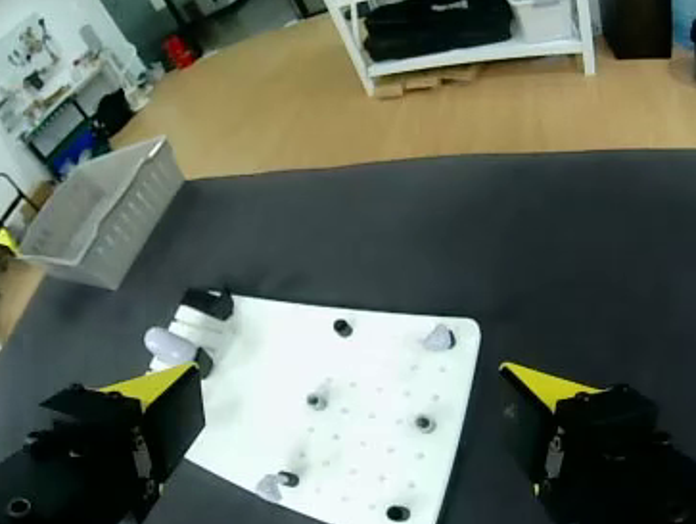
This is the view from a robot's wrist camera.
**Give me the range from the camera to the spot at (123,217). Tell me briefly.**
Approximately 19.6 inches.

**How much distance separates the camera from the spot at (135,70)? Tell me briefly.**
Its depth is about 151.4 inches.

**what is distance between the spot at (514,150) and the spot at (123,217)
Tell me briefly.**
~53.0 inches

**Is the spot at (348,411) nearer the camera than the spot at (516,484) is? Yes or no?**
no

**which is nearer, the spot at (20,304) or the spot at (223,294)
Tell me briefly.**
The spot at (223,294).

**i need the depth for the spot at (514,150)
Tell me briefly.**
Looks like 55.0 inches.

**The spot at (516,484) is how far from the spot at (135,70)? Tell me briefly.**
Just about 197.7 inches.

